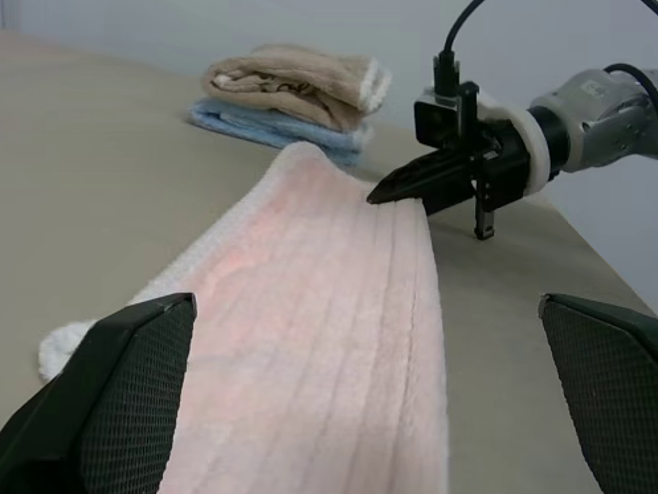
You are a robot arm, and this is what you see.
which is nearer, pixel <113, 419> or pixel <592, 423>
(A) pixel <592, 423>
(B) pixel <113, 419>
(B) pixel <113, 419>
From the camera's viewpoint, is pixel <347, 274> closer in than pixel <256, 54>?
(A) No
(B) Yes
(B) Yes
Pixel <379, 350> and pixel <340, 254>: distance?
(A) 8 centimetres
(B) 17 centimetres
(C) 4 centimetres
(A) 8 centimetres
Tell me if pixel <340, 254> is nearer to the camera than 70 centimetres.
(A) No
(B) Yes
(B) Yes
Need depth of pixel <379, 350> from the camera.
(A) 20 centimetres
(B) 10 centimetres
(C) 41 centimetres
(A) 20 centimetres
